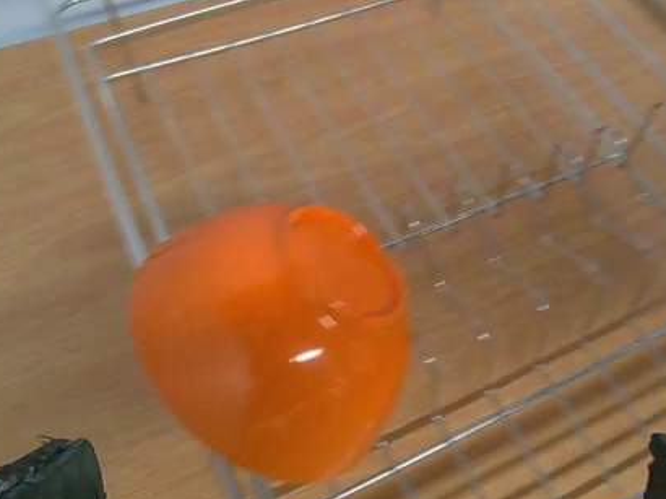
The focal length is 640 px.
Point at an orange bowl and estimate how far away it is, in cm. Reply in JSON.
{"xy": [272, 335], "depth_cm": 20.6}
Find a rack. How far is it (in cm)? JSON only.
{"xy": [455, 72], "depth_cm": 46.6}
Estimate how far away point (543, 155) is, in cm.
43.1
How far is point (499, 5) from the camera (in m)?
0.508
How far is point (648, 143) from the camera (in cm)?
44.2
